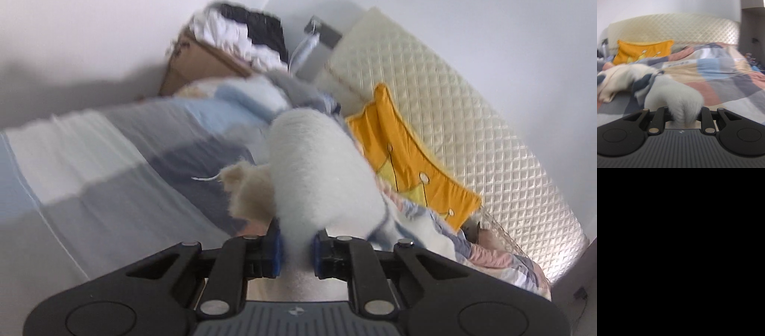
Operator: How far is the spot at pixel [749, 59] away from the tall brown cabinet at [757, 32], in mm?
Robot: 506
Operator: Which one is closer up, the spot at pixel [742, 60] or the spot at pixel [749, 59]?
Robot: spot at pixel [742, 60]
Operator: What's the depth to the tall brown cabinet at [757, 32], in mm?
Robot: 1006
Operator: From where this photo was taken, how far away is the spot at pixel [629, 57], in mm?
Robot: 889
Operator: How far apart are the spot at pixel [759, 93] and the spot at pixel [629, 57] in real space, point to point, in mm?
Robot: 1145
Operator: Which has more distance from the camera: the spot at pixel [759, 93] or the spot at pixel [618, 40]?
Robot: spot at pixel [618, 40]
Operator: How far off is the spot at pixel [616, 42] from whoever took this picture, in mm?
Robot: 1006
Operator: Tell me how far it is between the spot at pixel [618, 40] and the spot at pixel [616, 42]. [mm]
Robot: 157
